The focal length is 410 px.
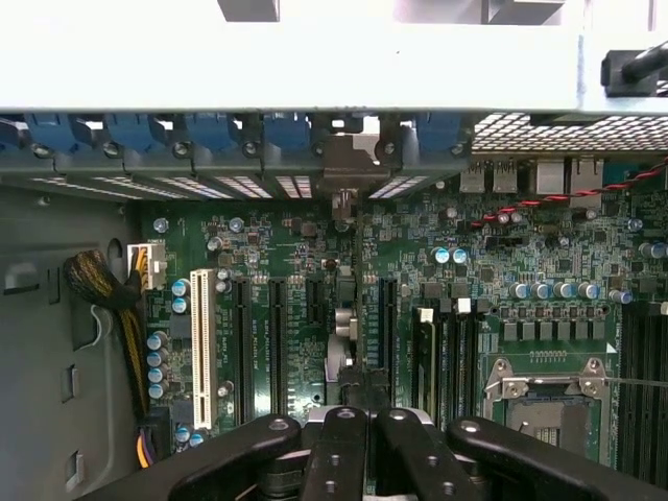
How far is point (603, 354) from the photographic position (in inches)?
9.43

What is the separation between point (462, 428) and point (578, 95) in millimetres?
79

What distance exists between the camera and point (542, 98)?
0.268ft

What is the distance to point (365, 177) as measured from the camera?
0.419ft

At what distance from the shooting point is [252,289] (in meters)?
0.23

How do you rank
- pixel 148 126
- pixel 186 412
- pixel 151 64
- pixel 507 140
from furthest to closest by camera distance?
pixel 186 412
pixel 507 140
pixel 148 126
pixel 151 64

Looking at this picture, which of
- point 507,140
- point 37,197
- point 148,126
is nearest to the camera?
point 148,126

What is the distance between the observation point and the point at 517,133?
0.16 metres

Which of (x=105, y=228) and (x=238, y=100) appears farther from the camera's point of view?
(x=105, y=228)

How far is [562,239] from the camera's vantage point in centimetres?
22.7

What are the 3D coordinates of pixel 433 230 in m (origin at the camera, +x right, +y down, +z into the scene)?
(0.057, -0.014, 0.233)

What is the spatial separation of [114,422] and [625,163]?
300 millimetres

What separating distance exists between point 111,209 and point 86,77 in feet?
0.47

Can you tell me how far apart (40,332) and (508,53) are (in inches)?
6.98

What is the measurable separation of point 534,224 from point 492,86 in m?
0.18

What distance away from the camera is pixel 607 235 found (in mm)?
237

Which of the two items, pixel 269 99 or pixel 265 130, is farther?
pixel 265 130

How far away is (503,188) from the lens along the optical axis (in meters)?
0.22

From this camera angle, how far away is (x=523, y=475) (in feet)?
0.29

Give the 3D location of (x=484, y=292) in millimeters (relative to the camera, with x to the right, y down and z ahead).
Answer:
(87, 21, 235)

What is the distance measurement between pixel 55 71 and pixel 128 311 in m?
0.15

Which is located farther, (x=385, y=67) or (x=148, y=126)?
(x=148, y=126)

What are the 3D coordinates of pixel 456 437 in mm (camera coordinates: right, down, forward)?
(30, 44, 98)
